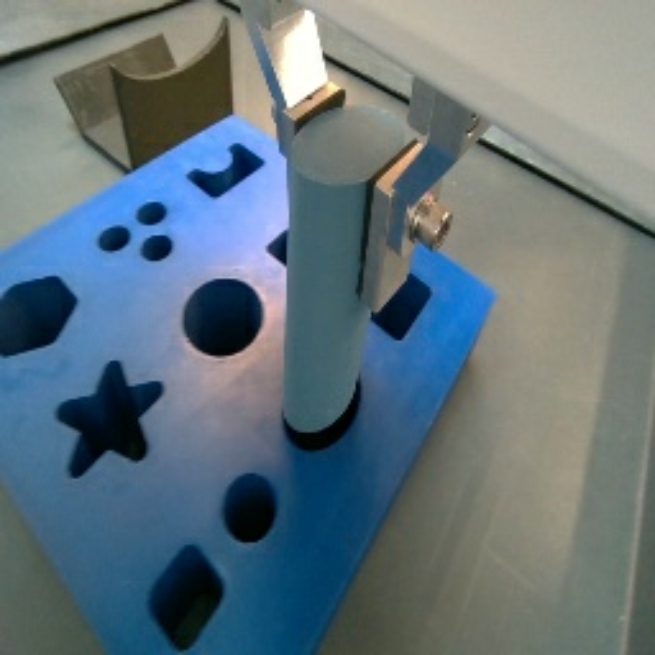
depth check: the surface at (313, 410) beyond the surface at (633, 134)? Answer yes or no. yes
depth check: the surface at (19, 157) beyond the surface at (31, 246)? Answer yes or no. yes
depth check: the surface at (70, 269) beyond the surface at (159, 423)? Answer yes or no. yes
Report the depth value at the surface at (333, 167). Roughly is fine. 114 mm
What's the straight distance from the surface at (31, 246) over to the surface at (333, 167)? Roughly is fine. 203 mm
